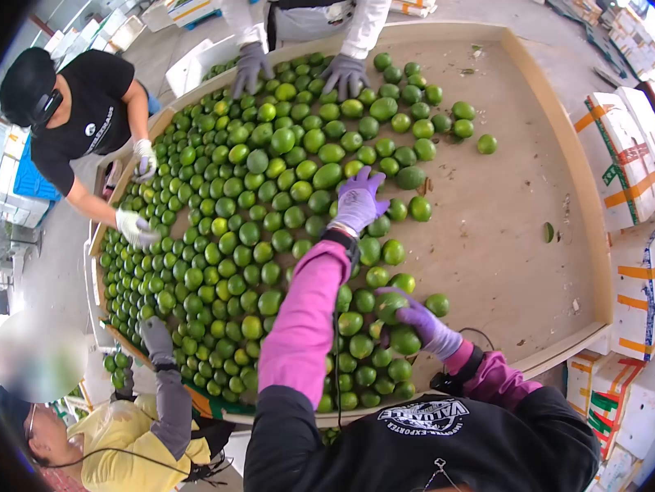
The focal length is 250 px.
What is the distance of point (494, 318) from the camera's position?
0.49 metres

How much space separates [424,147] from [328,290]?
39.0 cm

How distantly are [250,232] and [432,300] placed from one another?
446mm

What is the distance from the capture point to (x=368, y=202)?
1.493 feet

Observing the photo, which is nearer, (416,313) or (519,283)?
(416,313)

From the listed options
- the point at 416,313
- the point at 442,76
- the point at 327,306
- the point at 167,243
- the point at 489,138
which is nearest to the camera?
the point at 416,313

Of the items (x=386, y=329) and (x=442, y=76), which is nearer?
(x=386, y=329)

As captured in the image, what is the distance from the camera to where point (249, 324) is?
567 mm

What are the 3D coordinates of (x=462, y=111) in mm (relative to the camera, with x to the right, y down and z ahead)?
(335, -336, 500)

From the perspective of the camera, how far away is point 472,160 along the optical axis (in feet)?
1.75

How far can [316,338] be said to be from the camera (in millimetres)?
355

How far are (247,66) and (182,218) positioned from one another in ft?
1.63

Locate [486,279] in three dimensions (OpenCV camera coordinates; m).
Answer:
(0.374, 0.084, 0.505)

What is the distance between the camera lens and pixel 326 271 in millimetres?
388

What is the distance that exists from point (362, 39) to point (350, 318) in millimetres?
699

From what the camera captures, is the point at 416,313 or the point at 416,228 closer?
the point at 416,313

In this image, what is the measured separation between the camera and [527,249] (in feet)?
1.59

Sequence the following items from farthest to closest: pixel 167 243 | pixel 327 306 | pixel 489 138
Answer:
pixel 167 243 > pixel 489 138 > pixel 327 306

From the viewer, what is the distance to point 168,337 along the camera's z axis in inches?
21.80

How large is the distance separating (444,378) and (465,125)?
57.0cm

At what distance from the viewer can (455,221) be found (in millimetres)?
531

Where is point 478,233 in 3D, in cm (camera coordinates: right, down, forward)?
(35.6, -2.9, 51.7)

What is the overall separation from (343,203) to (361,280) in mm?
175
